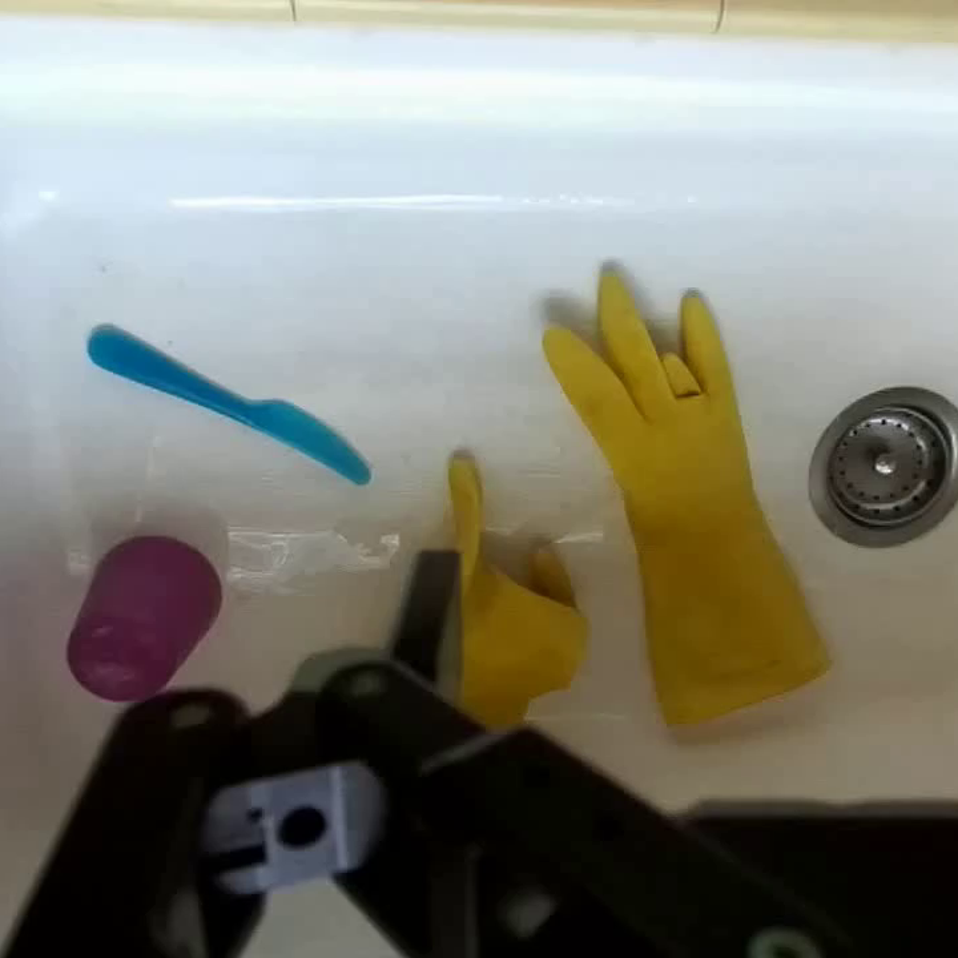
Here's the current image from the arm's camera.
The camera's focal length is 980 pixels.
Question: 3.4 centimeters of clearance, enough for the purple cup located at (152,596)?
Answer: Nope

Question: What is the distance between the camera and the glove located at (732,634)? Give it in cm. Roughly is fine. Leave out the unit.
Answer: 64

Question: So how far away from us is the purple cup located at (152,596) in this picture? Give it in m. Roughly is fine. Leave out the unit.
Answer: 0.54

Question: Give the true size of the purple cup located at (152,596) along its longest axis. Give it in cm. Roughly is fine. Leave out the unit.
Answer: 10

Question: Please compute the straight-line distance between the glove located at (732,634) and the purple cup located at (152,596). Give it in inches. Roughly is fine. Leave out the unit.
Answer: 14

